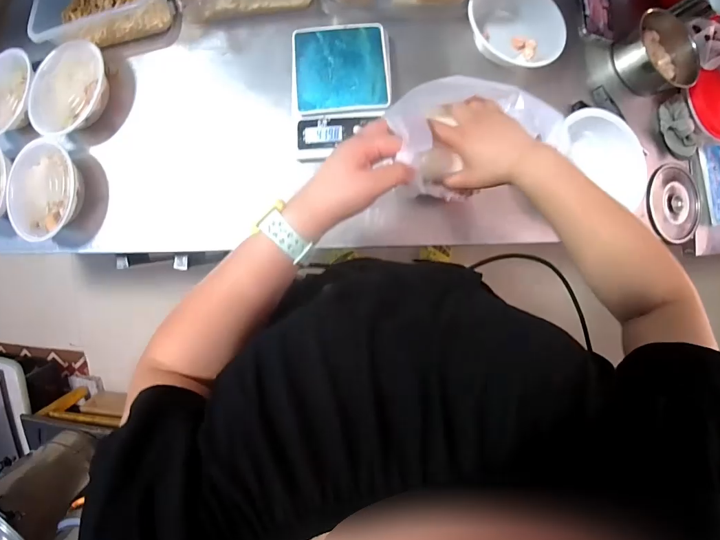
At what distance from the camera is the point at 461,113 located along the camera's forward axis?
46.6cm

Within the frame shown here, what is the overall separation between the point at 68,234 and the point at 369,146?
0.59 meters

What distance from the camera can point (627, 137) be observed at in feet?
1.82

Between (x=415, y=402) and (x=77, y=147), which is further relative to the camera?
(x=77, y=147)

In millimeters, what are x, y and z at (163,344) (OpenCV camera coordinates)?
(-185, 72, 363)

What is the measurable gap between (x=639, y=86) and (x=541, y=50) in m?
0.26

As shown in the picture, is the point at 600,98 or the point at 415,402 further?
the point at 600,98

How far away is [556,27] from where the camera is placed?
1.842 ft

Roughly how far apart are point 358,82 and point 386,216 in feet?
0.68

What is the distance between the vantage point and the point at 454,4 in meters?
0.59

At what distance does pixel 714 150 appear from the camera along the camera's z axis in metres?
0.61

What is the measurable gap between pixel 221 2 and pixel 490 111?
45.2cm

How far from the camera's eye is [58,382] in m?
1.32

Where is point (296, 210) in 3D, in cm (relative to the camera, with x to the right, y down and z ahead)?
(-6.0, -5.4, 38.9)

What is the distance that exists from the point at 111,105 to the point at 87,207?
18.1 centimetres

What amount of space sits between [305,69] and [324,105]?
0.07 m

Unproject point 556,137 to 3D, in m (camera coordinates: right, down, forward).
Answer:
(0.228, -0.152, 0.437)

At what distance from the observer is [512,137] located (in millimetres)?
429

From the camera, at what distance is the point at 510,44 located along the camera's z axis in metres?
0.63

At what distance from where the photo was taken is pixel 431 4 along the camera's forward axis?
594mm
